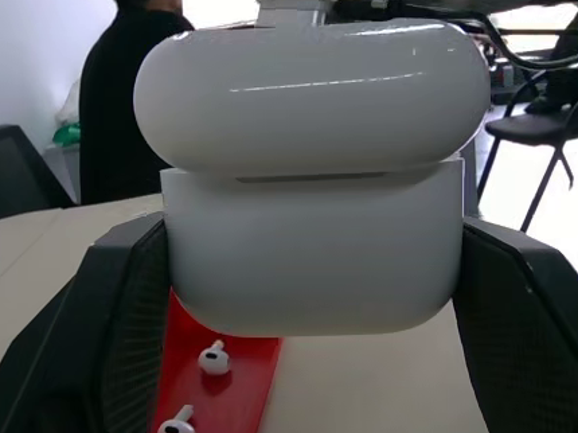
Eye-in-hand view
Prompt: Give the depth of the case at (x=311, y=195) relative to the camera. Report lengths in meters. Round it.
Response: Maybe 0.08 meters.

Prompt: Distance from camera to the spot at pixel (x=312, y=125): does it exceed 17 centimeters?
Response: No.

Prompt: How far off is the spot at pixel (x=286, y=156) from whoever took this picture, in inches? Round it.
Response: It's about 3 inches away.

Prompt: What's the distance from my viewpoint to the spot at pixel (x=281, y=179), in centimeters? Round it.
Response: The depth is 9 centimeters.

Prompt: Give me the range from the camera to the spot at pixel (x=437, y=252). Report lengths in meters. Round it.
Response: Depth: 0.09 meters.

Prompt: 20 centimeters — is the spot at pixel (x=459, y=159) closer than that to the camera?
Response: Yes.

